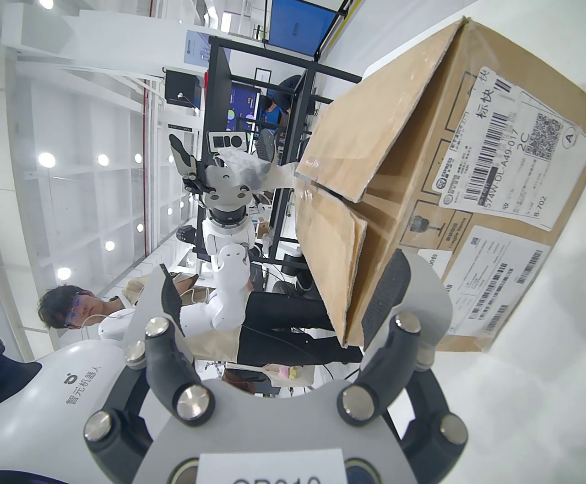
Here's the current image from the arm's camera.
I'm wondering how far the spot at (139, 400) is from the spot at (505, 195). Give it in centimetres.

Approximately 23.9 cm.

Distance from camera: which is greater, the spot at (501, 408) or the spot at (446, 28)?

The spot at (501, 408) lies farther out.

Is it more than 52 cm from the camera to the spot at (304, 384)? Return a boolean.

true

